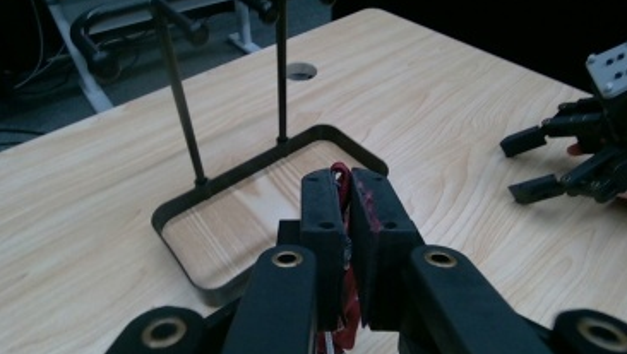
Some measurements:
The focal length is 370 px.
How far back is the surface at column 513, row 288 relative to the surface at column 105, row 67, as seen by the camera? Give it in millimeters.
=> Just about 136 millimetres.
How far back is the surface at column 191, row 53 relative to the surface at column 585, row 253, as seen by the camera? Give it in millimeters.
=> Just about 1511 millimetres.
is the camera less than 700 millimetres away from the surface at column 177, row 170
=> Yes.
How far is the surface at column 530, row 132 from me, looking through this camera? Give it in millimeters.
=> Depth: 379 millimetres.
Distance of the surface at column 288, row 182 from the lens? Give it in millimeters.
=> Around 359 millimetres.
